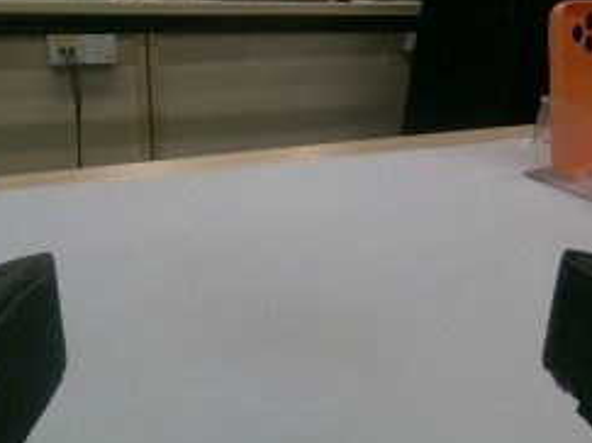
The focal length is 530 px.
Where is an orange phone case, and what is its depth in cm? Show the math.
Position in the image: (583, 18)
Endpoints: (582, 1), (582, 174)
Size in the image = 174 - 1 = 173 px
Real size: about 15.6 cm
Depth = focal length * real size / size in the image = 530 * 15.6 / 173 = 47.8 cm
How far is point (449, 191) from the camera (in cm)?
45.6
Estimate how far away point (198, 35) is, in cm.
152.4
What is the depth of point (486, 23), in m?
1.43
